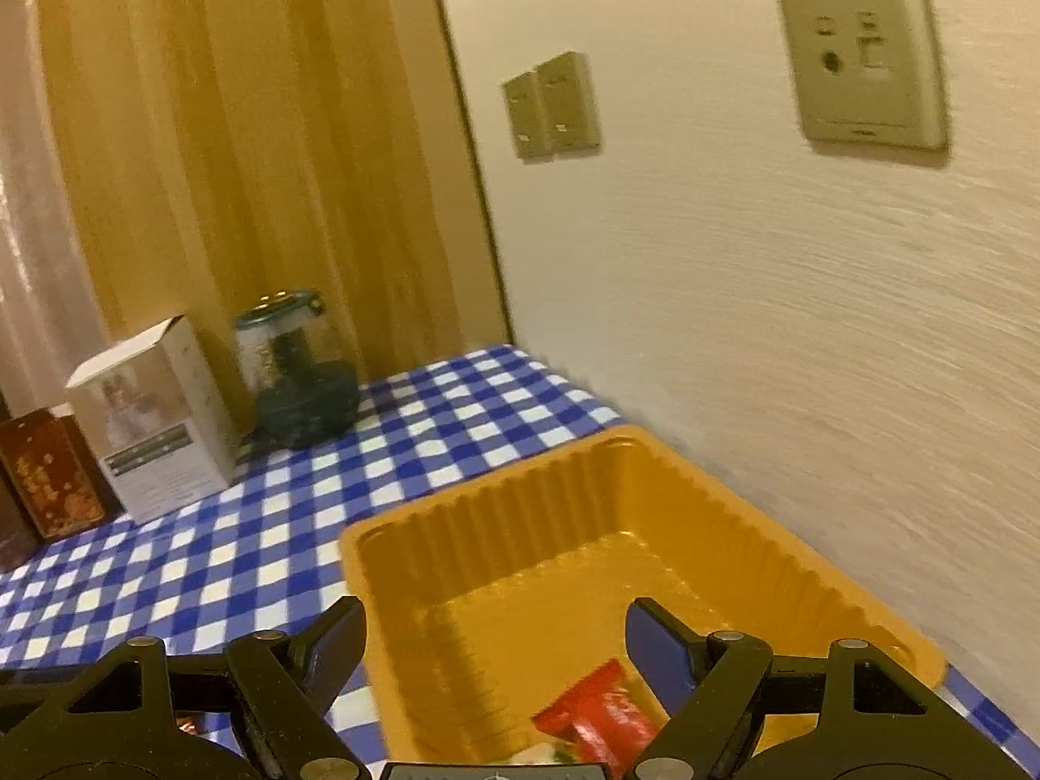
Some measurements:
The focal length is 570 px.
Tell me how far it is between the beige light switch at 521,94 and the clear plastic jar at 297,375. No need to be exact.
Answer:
~368 millimetres.
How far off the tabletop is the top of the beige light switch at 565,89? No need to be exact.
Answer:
~326 millimetres.
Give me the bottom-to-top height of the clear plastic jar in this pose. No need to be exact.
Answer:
~157 millimetres.
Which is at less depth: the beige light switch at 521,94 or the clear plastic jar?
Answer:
The beige light switch.
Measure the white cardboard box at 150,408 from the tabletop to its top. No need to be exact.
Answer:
~177 millimetres.
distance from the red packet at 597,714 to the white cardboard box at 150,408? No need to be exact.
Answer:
~517 millimetres.
